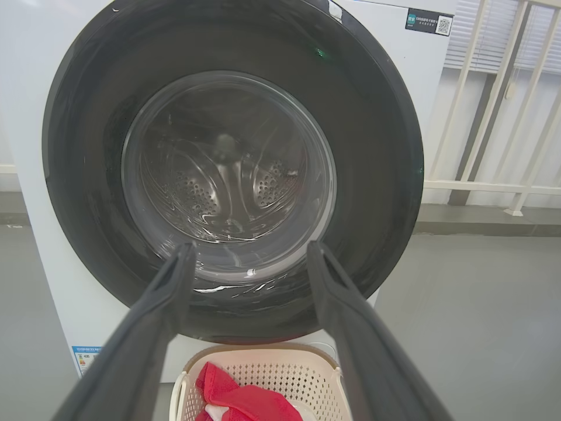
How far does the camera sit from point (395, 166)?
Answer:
Seen from the camera, point (395, 166) lies at a depth of 36 centimetres.
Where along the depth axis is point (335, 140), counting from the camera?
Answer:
Point (335, 140) is at a depth of 38 centimetres.
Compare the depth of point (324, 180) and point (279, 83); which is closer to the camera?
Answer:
The nearer to the camera, of point (324, 180) and point (279, 83), is point (279, 83).
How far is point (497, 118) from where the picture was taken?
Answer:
The camera is separated from point (497, 118) by 140 centimetres.
